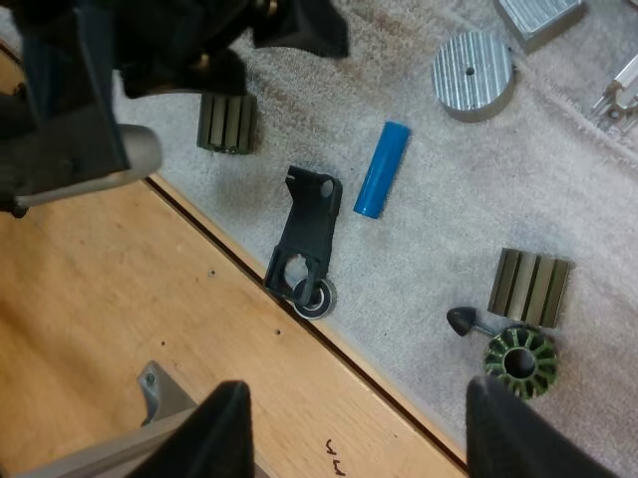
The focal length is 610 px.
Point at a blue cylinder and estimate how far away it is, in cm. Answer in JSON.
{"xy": [393, 141], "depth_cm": 40.5}
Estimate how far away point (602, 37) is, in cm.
37.8
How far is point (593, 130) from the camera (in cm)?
37.4
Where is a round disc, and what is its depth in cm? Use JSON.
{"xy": [473, 72], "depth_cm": 37.6}
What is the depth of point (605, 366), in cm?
36.7
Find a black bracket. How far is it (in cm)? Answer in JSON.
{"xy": [306, 238], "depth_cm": 42.4}
